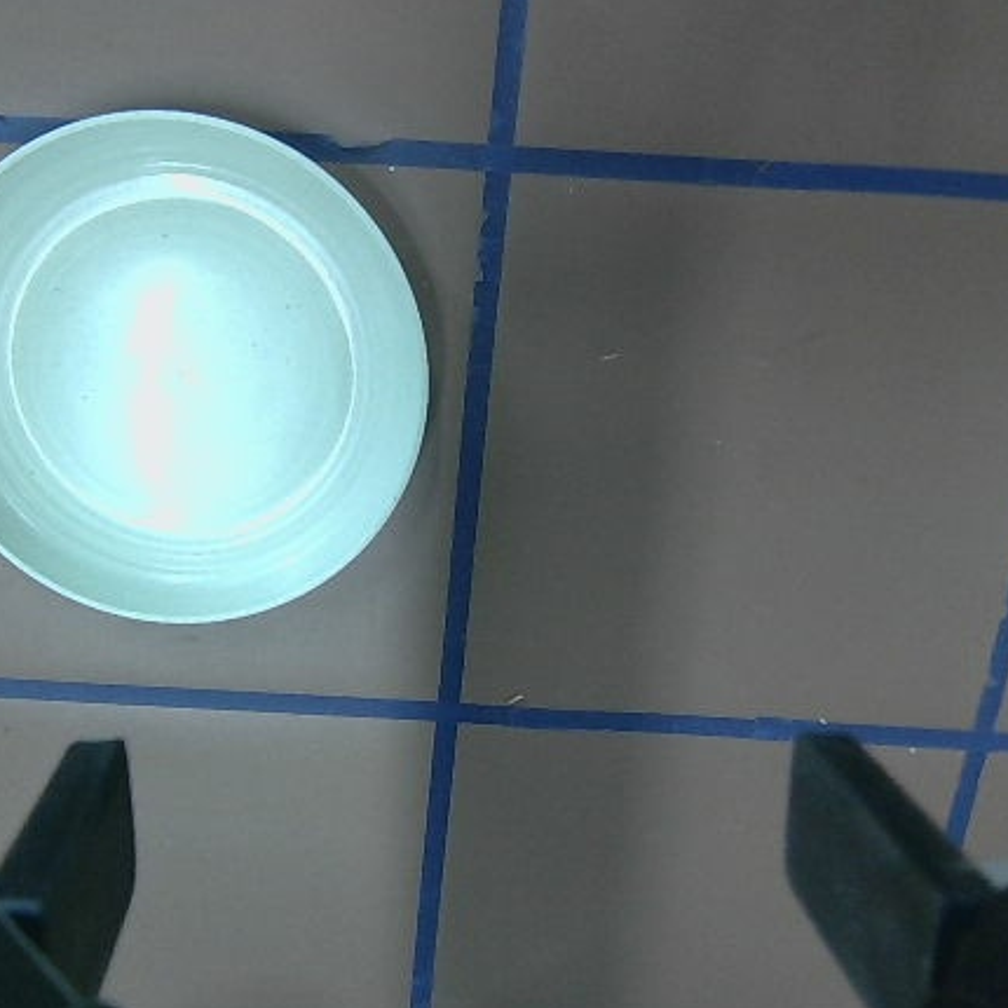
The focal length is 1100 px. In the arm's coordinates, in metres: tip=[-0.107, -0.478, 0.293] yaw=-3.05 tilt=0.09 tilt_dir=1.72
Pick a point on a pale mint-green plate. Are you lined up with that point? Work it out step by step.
Pale mint-green plate: at (169, 362)
Going straight down, the gripper lands at: (420, 389)
Error right in the picture ≈ -0.097 m
Error up in the picture ≈ 0.010 m
Picture right, in the arm's axes = (cos(yaw), sin(yaw)) = (cos(-3.05), sin(-3.05)) = (-0.996, -0.091)
Picture up, in the arm's axes = (-sin(yaw), cos(yaw)) = (0.091, -0.996)
Move = error right × picture right + error up × picture up = -0.097 × (-0.996, -0.091) + 0.010 × (0.091, -0.996) = (0.098, -0.001) m
Goal = tip + move = (-0.107, -0.478) + (0.098, -0.001) = (-0.009, -0.479) m
Length of the move = √(0.098² + (-0.001)²) = 0.098 m
Lined up (within 0.02 m)? 0.098 ≥ 0.02, so no
